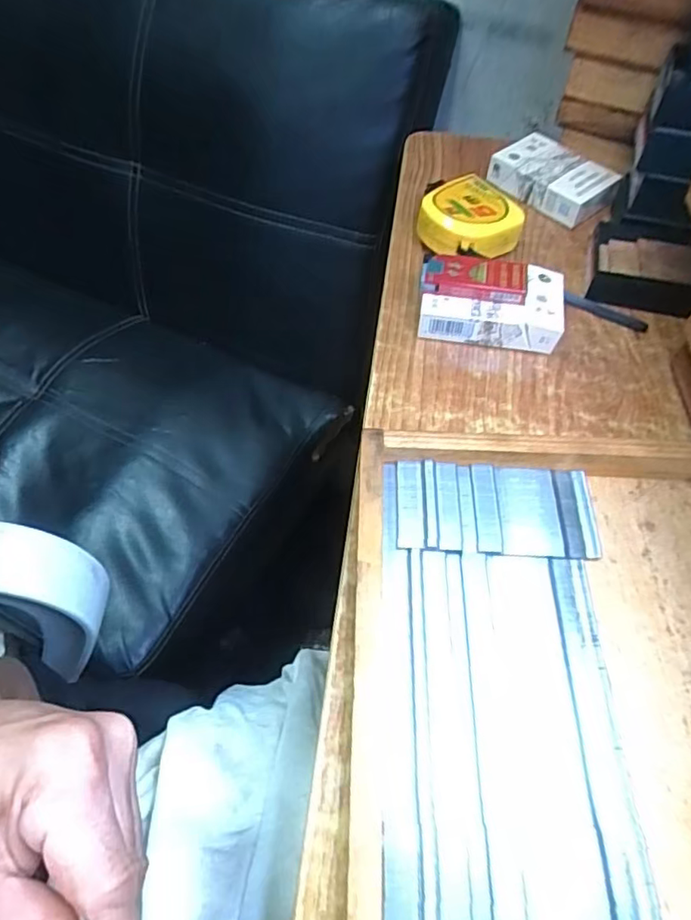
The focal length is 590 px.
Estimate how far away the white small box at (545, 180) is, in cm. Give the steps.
Edge pixels: (496, 151), (605, 207)
Real size: about 10.0 cm
Apparent size = sqrt((605 - 496)^2 + (207 - 151)^2) = 123 px
Depth = focal length * real size / apparent size = 590 * 10.0 / 123 = 48.0 cm
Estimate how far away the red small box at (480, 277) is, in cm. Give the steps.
Edge pixels: (421, 271), (527, 284)
Real size: about 6.9 cm
Apparent size = sqrt((527 - 421)^2 + (284 - 271)^2) = 107 px
Depth = focal length * real size / apparent size = 590 * 6.9 / 107 = 38.0 cm
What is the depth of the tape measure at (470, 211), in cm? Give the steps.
Edge pixels: (417, 215), (525, 215)
Real size: about 8.0 cm
Apparent size = 525 - 417 = 108 px
Depth = focal length * real size / apparent size = 590 * 8.0 / 108 = 43.7 cm
